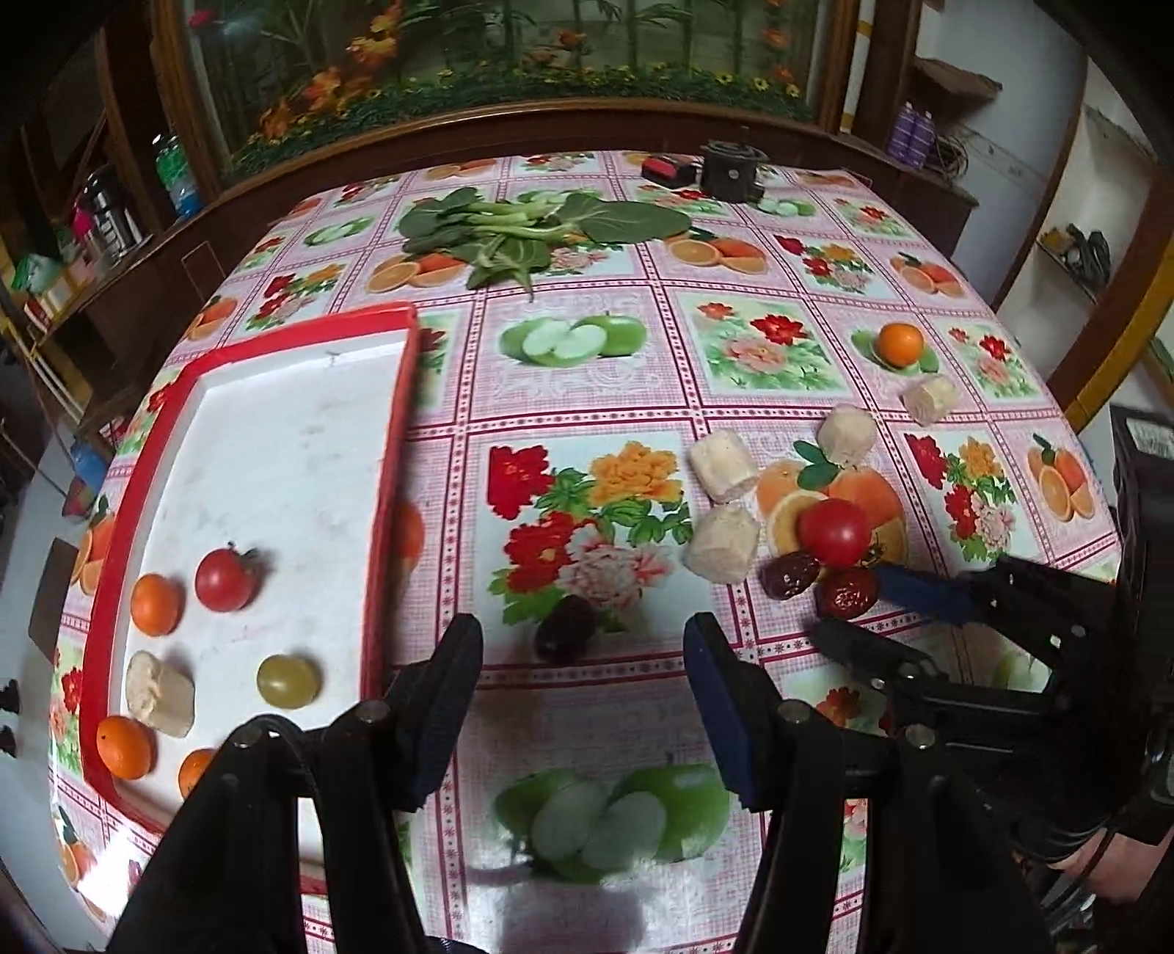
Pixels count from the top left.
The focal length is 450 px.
Select the object that is smaller in real life: the dark plum or the dark object we cannot identify.
dark plum
Toward the dark object we cannot identify in the image: is the green grape moved up or down?
up
The red-rimmed white tray at (x=392, y=439) won't move. To reach it, does the green grape go up or down in the image?
up
